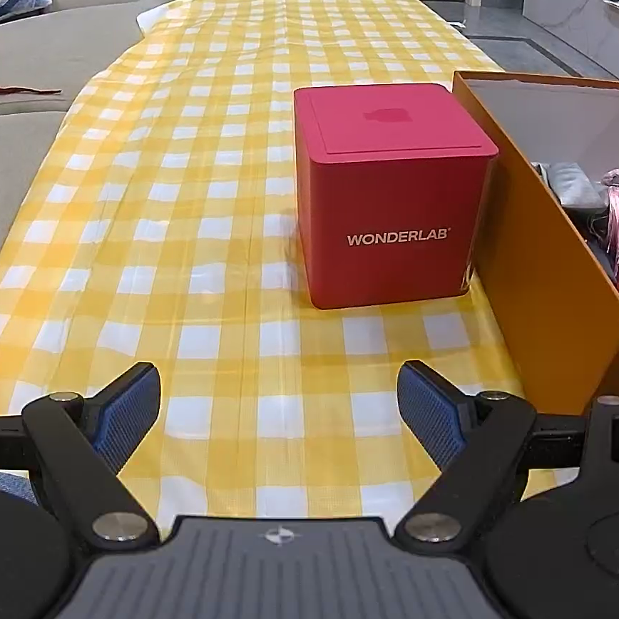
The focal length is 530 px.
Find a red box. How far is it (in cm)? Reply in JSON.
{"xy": [392, 162], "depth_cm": 29.3}
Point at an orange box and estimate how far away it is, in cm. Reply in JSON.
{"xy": [575, 343], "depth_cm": 23.2}
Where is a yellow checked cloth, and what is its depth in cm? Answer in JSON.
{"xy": [151, 243], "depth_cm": 42.6}
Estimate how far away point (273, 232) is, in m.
0.43
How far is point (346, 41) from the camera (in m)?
0.82
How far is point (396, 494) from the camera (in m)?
0.25
